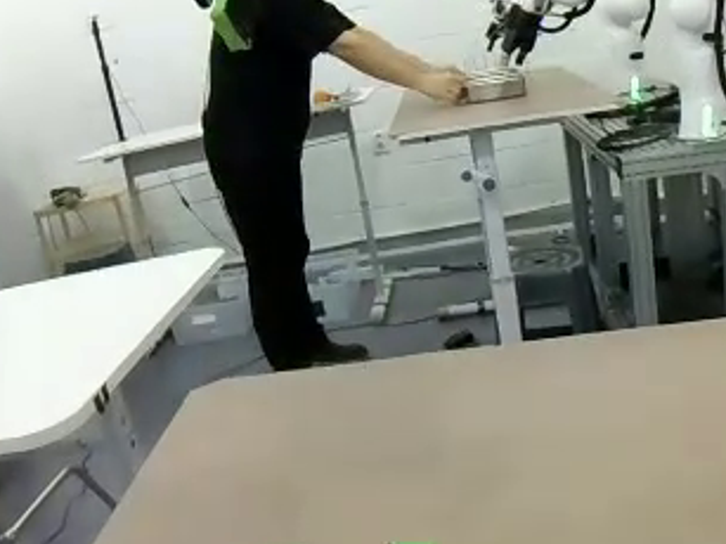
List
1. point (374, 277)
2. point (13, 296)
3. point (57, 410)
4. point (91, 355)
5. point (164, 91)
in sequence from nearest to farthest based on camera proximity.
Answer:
point (57, 410) < point (91, 355) < point (13, 296) < point (374, 277) < point (164, 91)

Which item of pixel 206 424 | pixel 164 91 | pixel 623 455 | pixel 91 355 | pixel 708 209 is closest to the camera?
pixel 623 455

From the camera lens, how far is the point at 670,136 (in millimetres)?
2203

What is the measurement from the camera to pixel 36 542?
7.855 ft

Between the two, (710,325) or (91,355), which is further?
(91,355)

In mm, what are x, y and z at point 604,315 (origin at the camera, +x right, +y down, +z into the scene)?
(758, 128, 2634)

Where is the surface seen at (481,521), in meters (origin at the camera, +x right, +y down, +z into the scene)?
(0.070, 0.145, 0.484)

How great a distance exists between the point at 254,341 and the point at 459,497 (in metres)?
3.159

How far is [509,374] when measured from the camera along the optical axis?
669mm

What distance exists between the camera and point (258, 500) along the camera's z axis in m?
0.549

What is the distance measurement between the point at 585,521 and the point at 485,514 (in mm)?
60

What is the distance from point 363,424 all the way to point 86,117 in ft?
13.325

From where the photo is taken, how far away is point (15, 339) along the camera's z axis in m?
1.043

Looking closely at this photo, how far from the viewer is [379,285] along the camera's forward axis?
380.9 centimetres

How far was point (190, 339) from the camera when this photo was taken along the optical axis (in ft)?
12.556

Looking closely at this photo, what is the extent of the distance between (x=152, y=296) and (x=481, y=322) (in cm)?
228.3

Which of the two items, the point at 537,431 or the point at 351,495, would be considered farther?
the point at 537,431

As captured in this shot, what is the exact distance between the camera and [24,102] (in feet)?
14.155

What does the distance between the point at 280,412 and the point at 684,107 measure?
5.991ft

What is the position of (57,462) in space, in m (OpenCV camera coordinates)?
(-1.051, 0.639, 2.780)

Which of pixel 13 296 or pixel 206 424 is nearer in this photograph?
pixel 206 424

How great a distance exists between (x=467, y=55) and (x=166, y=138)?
1448 mm

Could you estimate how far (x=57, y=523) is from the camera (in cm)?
247.5
